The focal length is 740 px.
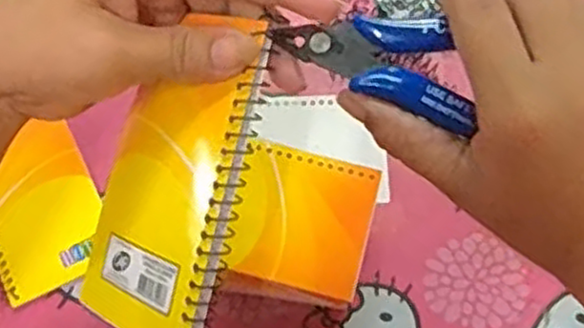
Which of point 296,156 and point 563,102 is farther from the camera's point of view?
point 296,156

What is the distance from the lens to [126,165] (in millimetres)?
319

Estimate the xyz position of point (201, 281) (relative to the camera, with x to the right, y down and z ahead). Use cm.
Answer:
(-3.3, 4.4, 27.3)

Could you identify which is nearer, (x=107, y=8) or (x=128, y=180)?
(x=107, y=8)

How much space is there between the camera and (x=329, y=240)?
1.428 feet

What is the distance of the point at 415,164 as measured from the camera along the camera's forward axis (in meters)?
0.273

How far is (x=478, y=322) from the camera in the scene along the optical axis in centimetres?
49.0

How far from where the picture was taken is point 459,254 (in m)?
0.503

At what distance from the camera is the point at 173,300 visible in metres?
0.280

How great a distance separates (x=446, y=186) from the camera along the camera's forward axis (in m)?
0.269

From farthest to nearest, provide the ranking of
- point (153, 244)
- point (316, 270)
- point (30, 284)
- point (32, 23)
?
point (30, 284), point (316, 270), point (153, 244), point (32, 23)

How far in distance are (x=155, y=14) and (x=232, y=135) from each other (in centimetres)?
5.4

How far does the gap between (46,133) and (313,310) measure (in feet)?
0.721

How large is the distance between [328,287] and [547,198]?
20.2 centimetres

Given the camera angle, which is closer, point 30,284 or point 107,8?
point 107,8

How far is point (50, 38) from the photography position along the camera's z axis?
258 millimetres

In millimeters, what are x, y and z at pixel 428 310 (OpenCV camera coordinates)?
(90, 97, 492)

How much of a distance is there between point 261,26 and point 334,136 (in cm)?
25.9

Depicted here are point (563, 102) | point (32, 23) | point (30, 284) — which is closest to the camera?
point (563, 102)

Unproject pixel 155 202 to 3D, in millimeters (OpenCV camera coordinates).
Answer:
(-55, 16, 299)

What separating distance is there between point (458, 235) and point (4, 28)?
34.1 cm

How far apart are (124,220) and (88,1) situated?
3.78 inches

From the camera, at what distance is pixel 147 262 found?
0.970 feet
